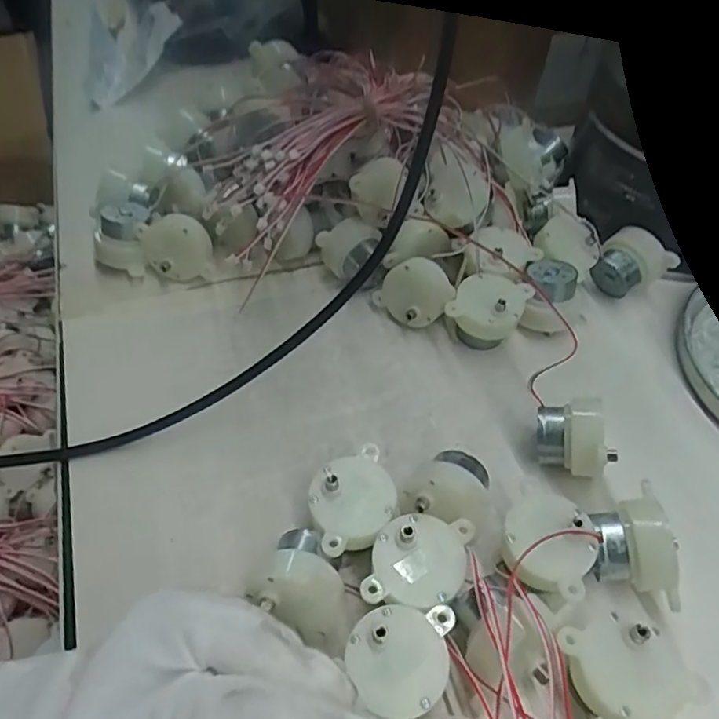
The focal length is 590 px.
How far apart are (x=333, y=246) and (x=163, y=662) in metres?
0.203

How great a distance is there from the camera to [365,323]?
0.300m

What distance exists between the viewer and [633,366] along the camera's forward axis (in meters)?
0.286

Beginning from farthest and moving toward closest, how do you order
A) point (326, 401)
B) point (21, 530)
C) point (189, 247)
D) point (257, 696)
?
1. point (21, 530)
2. point (189, 247)
3. point (326, 401)
4. point (257, 696)

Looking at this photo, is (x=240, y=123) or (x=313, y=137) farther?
(x=240, y=123)

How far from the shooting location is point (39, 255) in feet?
1.525

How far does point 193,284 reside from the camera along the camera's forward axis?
0.309 m

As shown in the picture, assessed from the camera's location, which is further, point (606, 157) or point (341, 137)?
point (606, 157)

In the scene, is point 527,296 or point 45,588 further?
point 45,588

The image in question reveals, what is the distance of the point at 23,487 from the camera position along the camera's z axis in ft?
1.139

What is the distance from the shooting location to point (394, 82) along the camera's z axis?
1.026 feet

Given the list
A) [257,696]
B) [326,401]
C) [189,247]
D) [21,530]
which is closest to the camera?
[257,696]

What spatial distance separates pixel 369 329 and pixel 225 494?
108 millimetres

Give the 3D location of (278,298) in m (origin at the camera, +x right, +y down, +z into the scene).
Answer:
(-0.043, -0.032, 0.311)

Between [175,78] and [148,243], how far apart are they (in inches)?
8.63

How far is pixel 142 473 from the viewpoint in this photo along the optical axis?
246 mm

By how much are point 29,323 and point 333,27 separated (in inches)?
13.43

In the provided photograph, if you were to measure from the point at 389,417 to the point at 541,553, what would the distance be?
0.300 ft

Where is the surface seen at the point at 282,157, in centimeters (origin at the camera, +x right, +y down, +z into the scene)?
(-3.5, -9.2, 26.7)

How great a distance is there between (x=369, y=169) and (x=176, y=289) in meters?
0.118

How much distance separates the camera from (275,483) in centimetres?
24.6

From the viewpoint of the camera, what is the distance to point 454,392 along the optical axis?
277mm

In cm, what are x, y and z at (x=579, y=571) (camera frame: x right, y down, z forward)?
(7.5, 7.2, 20.0)
